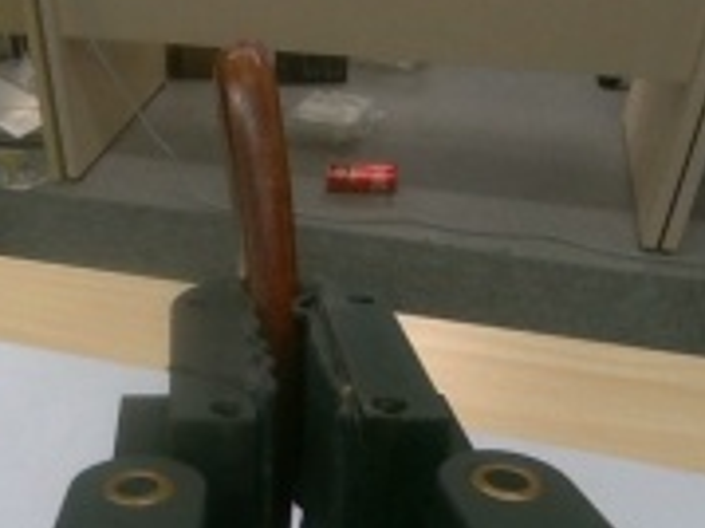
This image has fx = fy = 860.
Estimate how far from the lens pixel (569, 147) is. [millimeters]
Roughly 2061 mm.

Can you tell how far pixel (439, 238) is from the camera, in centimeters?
Roughly 172 cm.

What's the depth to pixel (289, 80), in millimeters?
Roughly 2315 mm.

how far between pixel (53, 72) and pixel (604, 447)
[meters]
Roughly 1.56 m.

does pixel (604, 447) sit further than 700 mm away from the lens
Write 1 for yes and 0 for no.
0

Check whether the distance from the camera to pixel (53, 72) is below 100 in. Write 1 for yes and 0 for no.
1

